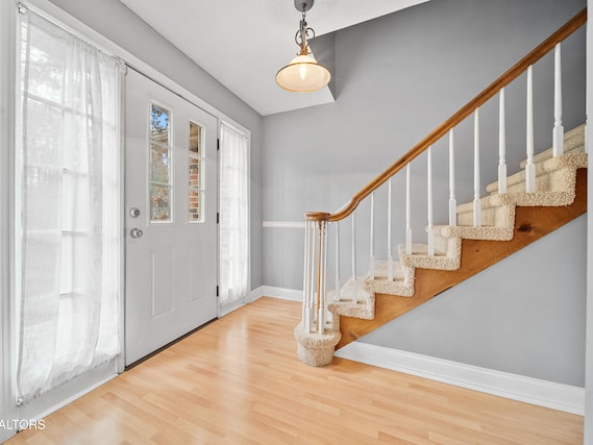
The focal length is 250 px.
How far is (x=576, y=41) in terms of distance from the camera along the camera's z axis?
2.23 meters

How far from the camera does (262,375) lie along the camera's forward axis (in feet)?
5.57

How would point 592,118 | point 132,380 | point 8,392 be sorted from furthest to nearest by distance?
point 132,380 > point 8,392 > point 592,118

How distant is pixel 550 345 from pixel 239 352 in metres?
2.04

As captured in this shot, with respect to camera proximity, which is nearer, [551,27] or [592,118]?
[592,118]

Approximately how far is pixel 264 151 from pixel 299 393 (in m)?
2.87

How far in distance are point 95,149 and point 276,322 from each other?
6.96ft

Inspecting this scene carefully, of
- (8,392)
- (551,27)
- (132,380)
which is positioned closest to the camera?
(8,392)

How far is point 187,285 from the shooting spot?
7.18 feet

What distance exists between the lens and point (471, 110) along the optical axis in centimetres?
164

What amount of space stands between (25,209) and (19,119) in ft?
1.47

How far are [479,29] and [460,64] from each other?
342mm

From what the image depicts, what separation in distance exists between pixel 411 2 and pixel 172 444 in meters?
3.01

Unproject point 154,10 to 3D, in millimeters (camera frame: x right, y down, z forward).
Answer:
(-1008, -1494, 1691)

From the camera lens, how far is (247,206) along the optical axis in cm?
310

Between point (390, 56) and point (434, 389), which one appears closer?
point (434, 389)

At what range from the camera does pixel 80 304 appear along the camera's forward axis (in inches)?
55.1

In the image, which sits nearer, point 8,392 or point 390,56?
point 8,392

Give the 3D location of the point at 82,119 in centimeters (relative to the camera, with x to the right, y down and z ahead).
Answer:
(-128, -61, 140)

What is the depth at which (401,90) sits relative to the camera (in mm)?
2766

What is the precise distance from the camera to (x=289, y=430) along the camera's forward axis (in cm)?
127

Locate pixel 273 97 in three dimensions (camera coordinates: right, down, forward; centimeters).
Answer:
(-29, -149, 292)

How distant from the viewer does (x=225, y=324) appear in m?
2.47
